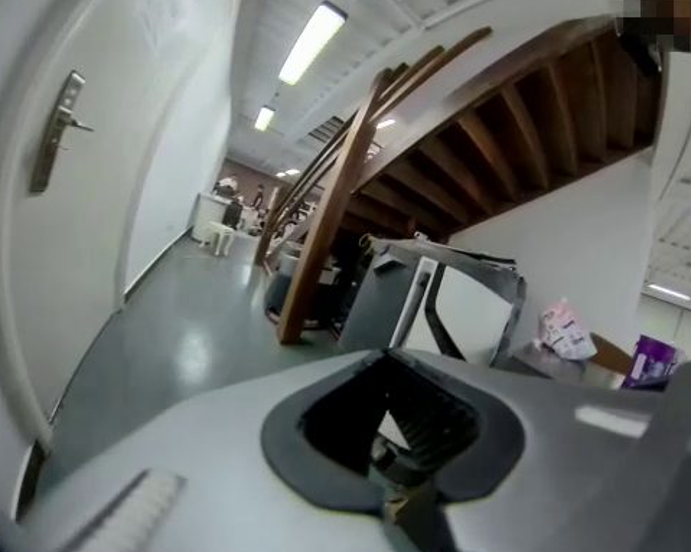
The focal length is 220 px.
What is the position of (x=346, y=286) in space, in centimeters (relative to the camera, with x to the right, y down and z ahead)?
(1.3, 9.8, 210.3)

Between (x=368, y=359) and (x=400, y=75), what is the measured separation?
1939 mm

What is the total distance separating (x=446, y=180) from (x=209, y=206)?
11.542 feet

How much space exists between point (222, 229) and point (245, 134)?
6.703 feet

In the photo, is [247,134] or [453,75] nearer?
[453,75]

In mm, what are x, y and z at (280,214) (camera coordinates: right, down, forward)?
(-920, -845, 2938)

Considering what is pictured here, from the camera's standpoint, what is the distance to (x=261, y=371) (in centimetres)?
135.5

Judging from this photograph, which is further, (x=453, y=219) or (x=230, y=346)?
(x=453, y=219)

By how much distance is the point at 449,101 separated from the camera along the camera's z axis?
0.848 metres

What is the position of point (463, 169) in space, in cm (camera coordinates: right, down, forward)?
(83.7, -75.9, 128.9)

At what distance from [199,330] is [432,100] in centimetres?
253.5

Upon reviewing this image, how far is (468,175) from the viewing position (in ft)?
4.368

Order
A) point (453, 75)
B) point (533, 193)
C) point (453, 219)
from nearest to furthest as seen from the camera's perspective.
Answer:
point (453, 75) < point (533, 193) < point (453, 219)

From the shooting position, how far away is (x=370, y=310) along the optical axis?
38.95 inches

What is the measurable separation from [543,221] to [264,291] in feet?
9.603

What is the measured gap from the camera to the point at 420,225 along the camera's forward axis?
194.4cm

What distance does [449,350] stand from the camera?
725 millimetres

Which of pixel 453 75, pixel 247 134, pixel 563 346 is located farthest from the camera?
pixel 247 134

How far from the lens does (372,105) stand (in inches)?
51.14

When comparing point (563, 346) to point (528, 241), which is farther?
point (528, 241)

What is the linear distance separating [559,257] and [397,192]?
56.99 inches

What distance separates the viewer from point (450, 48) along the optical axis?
754 mm

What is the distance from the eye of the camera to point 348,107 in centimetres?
211.0
